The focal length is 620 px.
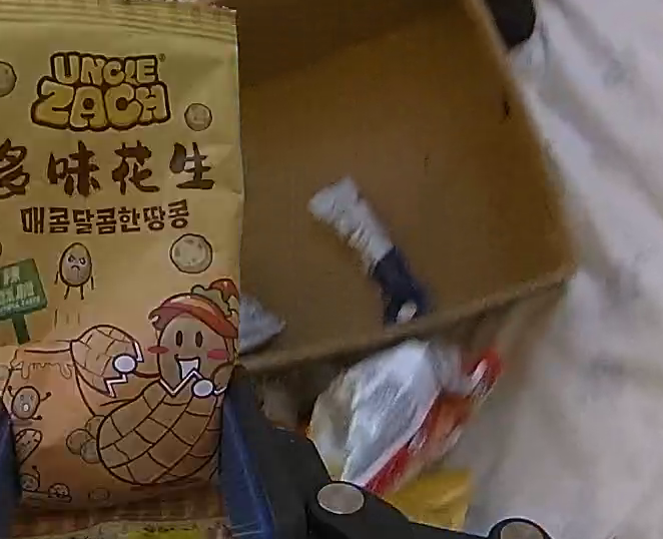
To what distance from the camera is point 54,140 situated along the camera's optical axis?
0.088 m

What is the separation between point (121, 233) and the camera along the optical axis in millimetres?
96

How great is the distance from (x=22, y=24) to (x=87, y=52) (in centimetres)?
1.2

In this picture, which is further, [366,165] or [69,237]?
[366,165]

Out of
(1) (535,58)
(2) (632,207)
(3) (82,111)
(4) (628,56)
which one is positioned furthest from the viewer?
(1) (535,58)

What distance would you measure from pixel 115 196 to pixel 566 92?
0.340 meters

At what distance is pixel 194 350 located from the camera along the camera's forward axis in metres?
0.105

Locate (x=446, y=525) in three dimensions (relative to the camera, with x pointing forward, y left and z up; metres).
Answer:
(0.248, -0.056, -0.107)

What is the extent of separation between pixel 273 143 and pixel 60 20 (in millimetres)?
304

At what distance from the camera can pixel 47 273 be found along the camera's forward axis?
0.091 metres

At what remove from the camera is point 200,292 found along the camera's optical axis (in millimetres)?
105

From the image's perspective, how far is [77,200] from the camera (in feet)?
0.300

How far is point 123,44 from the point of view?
0.298 ft

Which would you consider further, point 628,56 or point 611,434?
point 628,56

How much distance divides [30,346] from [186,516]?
0.045 meters

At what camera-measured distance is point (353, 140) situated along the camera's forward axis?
37.0cm

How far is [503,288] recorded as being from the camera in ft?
1.078

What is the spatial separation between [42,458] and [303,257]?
28.1 centimetres

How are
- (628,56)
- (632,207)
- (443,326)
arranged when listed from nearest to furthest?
1. (443,326)
2. (632,207)
3. (628,56)

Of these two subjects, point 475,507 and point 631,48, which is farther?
point 631,48

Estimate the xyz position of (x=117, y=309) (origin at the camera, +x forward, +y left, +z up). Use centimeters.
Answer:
(9.7, 3.5, -0.7)

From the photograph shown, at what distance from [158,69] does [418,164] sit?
0.272 m

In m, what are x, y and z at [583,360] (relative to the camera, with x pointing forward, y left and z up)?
(0.289, -0.129, -0.045)
